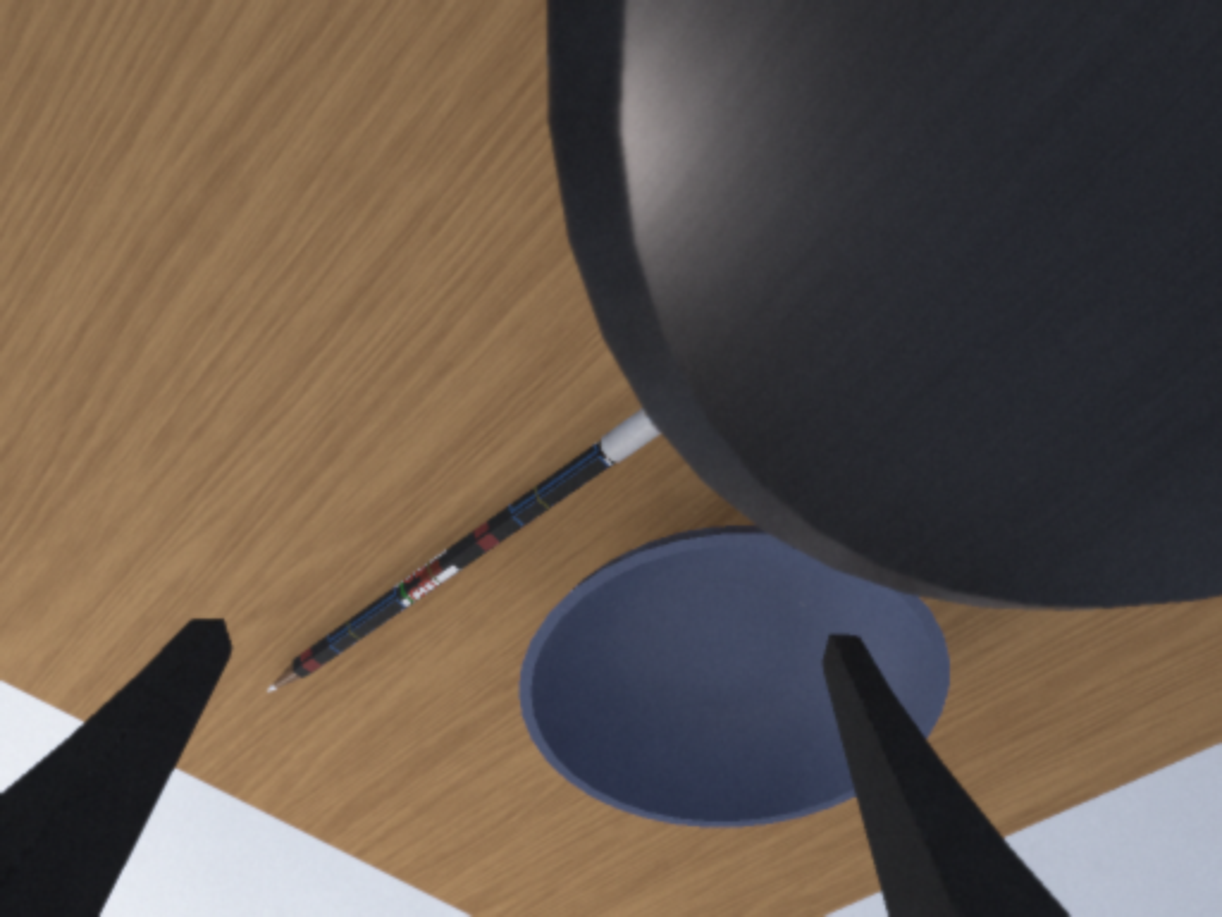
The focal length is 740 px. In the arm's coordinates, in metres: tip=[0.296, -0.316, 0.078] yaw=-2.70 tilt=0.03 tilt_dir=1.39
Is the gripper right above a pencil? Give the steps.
Pencil: pixel (476, 543)
Going straight down, the gripper lands at: (563, 417)
Error right in the image ~ -0.021 m
Error up in the image ~ -0.032 m
Image right, in the arm's axes = (cos(yaw), sin(yaw)) = (cos(-2.70), sin(-2.70)) = (-0.904, -0.427)
Image up, in the arm's axes = (-sin(yaw), cos(yaw)) = (0.427, -0.904)
Move = error right * image right + error up * image up = -0.021 * (-0.904, -0.427) + (-0.032) * (0.427, -0.904) = (0.005, 0.038) m
Goal = tip + move = (0.296, -0.316) + (0.005, 0.038) = (0.301, -0.278) m
Distance to move = sqrt(0.005**2 + 0.038**2) = 0.038 m
Lined up (within 0.02 m)? 0.038 >= 0.02, so no
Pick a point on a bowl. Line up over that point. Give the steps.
Bowl: pixel (717, 677)
Going straight down, the gripper lands at: (563, 417)
Error right in the image ~ 0.043 m
Error up in the image ~ -0.079 m
Image right, in the arm's axes = (cos(yaw), sin(yaw)) = (cos(-2.70), sin(-2.70)) = (-0.904, -0.427)
Image up, in the arm's axes = (-sin(yaw), cos(yaw)) = (0.427, -0.904)
Move = error right * image right + error up * image up = 0.043 * (-0.904, -0.427) + (-0.079) * (0.427, -0.904) = (-0.073, 0.053) m
Goal = tip + move = (0.296, -0.316) + (-0.073, 0.053) = (0.223, -0.263) m
Distance to move = sqrt((-0.073)**2 + 0.053**2) = 0.090 m
Lined up before the move (within 0.02 m)? 0.090 >= 0.02, so no
